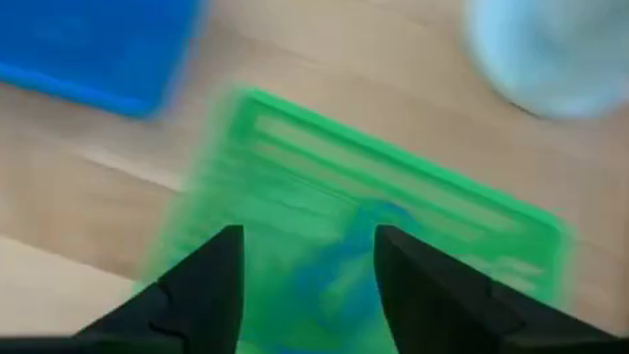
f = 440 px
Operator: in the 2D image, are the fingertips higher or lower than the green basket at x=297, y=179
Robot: lower
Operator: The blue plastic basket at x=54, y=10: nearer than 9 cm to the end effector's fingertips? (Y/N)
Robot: N
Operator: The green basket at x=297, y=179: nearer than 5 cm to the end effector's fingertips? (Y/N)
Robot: N
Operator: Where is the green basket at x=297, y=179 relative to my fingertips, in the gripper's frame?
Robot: right 0.2 cm, down 2.8 cm, forward 11.5 cm
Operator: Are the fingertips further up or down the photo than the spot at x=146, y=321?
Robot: up
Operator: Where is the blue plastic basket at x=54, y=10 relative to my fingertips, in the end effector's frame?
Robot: left 12.7 cm, up 5.4 cm, forward 15.0 cm
